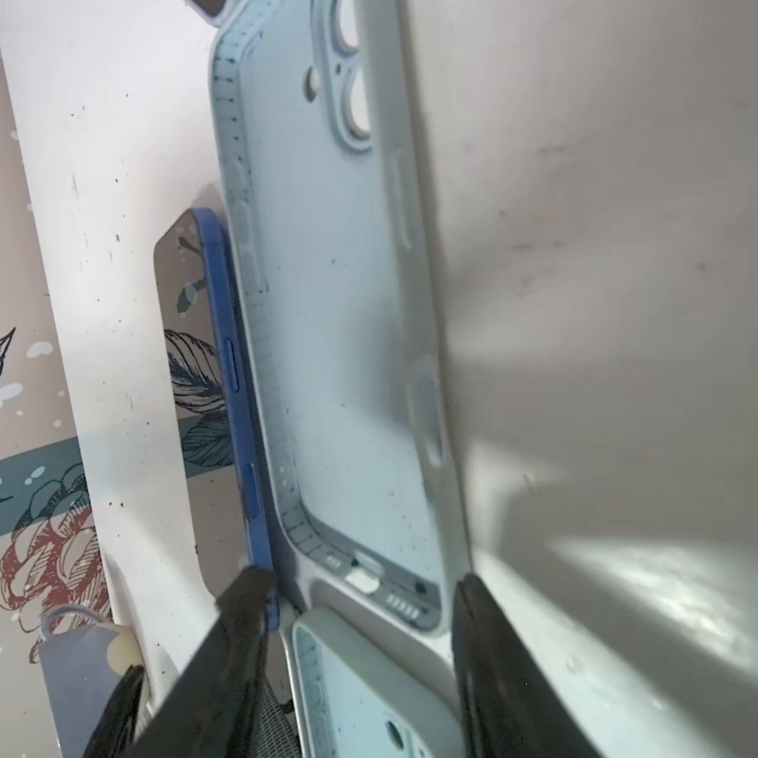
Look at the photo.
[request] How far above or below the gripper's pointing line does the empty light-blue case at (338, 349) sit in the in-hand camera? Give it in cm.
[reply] up 2.2 centimetres
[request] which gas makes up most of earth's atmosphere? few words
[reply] Nitrogen, about 78%
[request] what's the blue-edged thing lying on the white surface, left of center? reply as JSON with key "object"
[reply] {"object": "phone"}
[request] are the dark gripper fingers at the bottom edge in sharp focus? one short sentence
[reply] No, they look blurry.
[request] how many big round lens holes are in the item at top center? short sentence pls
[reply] There are two big round lens holes.
